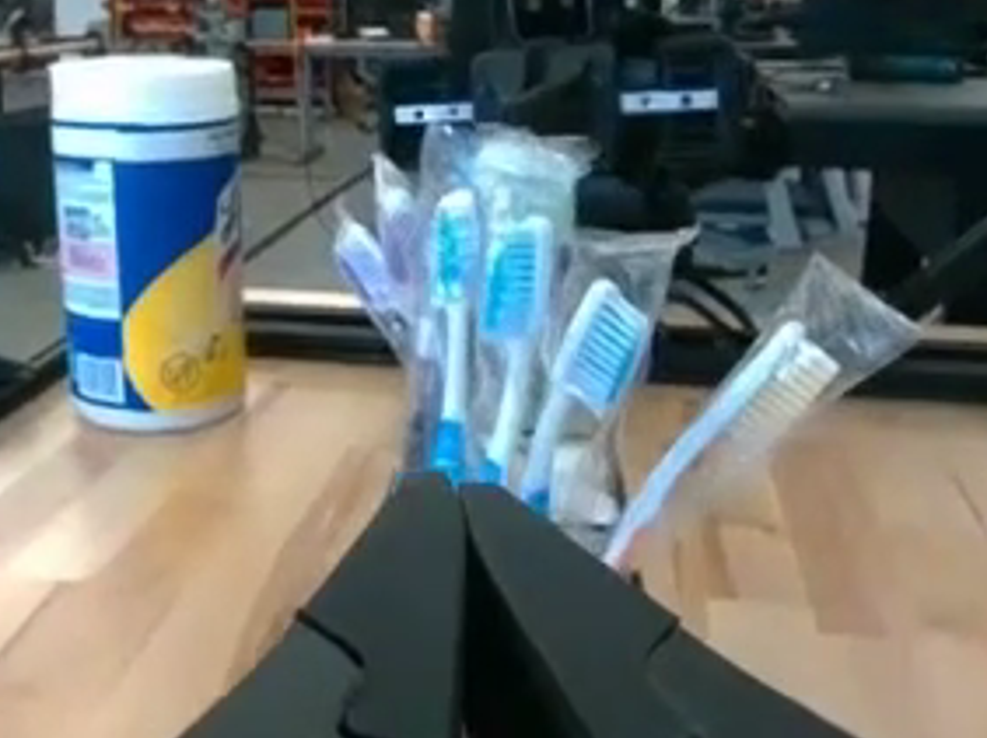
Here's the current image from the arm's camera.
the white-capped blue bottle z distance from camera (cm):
57.0
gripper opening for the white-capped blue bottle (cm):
9.4
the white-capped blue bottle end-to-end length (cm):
19.3
